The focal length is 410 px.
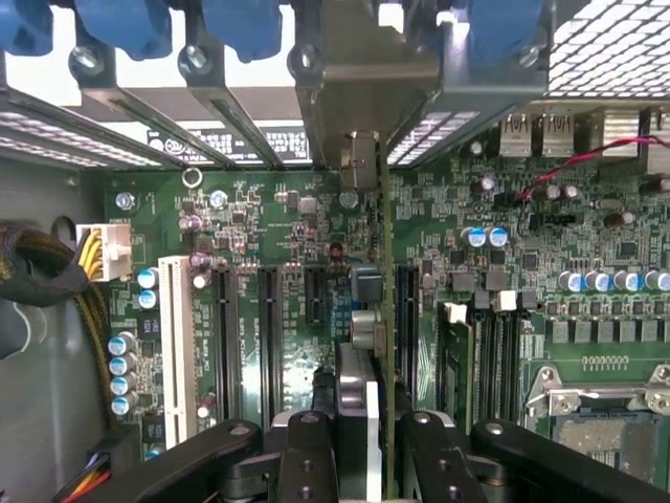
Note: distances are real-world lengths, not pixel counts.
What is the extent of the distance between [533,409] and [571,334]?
39 mm

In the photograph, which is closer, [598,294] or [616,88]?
[616,88]

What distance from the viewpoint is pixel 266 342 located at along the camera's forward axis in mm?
188

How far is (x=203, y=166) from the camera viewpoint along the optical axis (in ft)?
0.587

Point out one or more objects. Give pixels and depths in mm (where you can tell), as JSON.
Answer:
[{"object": "motherboard", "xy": [503, 272], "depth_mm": 186}, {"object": "gpu", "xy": [384, 347]}]

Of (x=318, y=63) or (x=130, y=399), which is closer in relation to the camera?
(x=318, y=63)

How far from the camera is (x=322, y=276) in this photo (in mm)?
183

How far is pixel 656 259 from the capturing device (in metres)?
0.189

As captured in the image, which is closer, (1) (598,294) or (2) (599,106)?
(2) (599,106)

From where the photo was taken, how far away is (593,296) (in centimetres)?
19.0

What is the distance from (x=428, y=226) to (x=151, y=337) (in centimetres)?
13.4

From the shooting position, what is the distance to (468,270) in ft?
0.616

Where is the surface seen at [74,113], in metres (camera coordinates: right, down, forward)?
(-0.061, -0.033, 0.096)

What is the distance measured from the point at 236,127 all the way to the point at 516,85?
0.068 metres

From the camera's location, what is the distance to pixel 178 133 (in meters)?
0.119

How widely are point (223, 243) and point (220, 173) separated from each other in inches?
1.23

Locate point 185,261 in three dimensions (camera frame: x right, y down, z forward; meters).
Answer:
(-0.064, 0.002, 0.178)

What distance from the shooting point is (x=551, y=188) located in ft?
0.571
